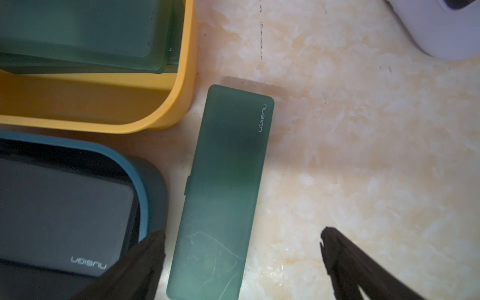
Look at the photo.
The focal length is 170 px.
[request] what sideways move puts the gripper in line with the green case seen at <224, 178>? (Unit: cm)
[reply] Left: 1.9 cm.
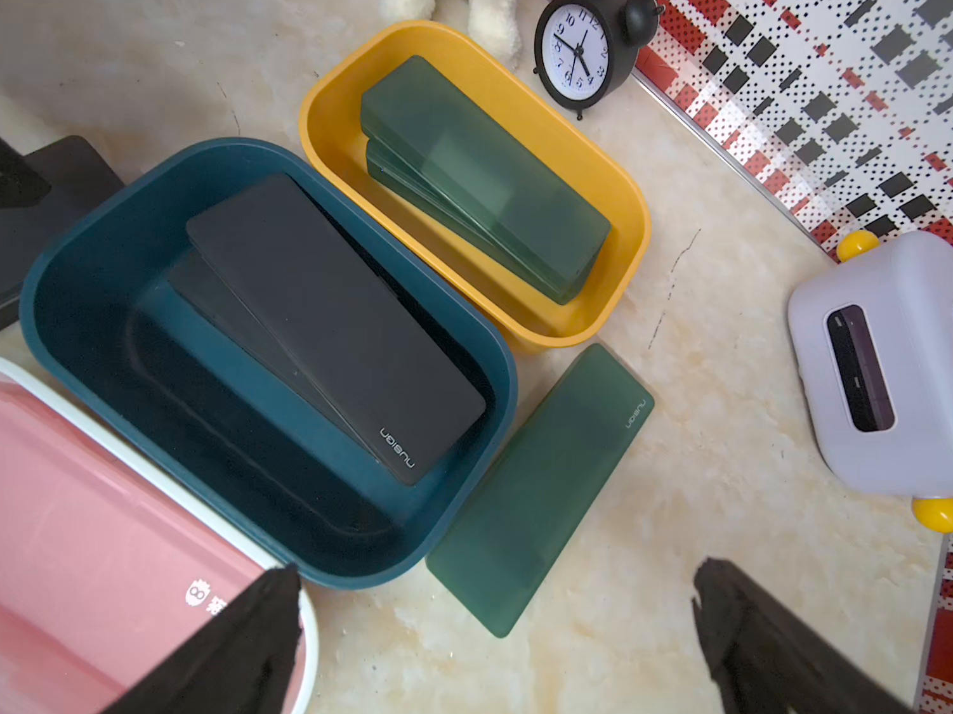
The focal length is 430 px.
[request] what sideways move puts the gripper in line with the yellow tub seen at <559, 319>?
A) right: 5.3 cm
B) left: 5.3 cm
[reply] A) right: 5.3 cm
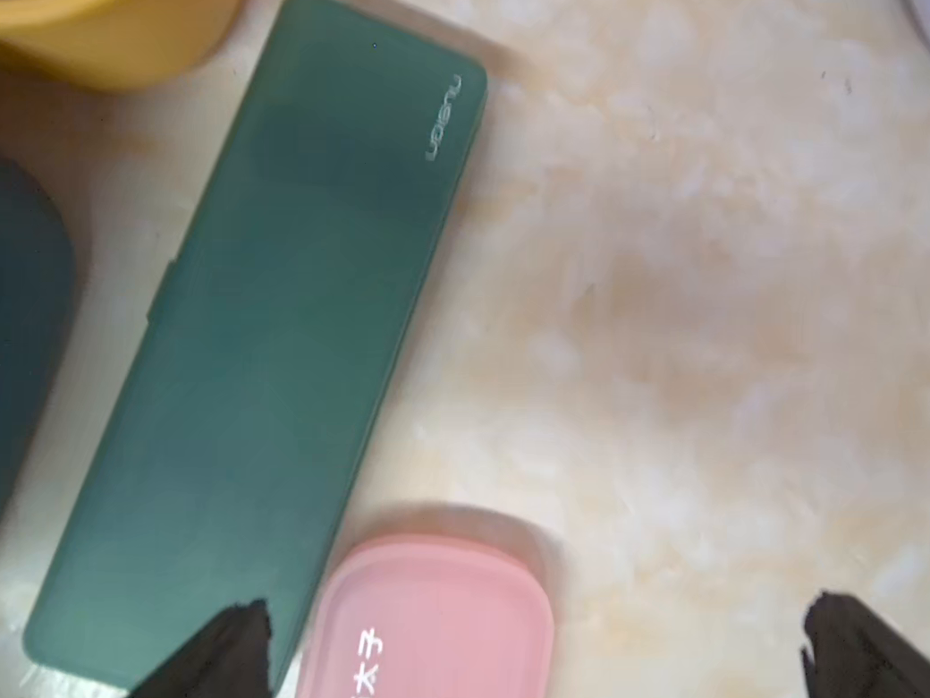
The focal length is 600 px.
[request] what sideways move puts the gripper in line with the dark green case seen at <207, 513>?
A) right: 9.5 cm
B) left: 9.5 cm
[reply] B) left: 9.5 cm
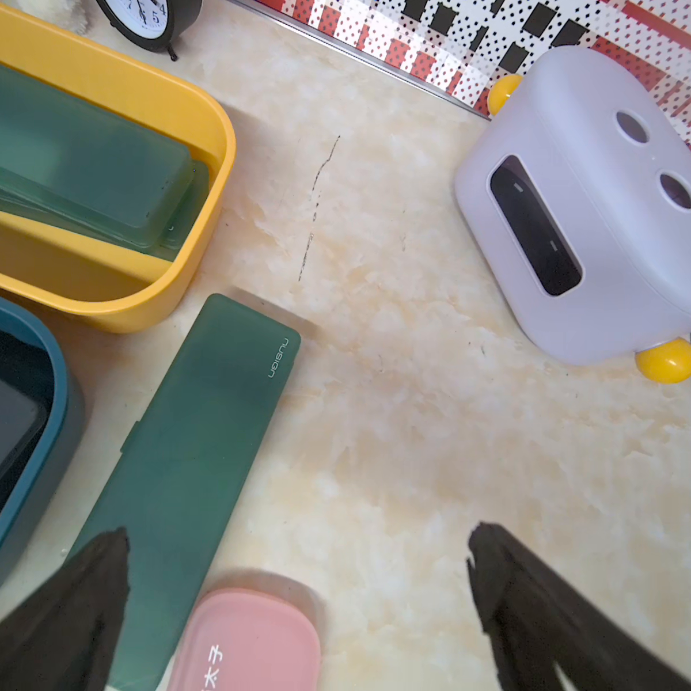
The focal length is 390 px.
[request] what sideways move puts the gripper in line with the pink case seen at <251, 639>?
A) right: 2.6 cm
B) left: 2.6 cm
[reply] B) left: 2.6 cm
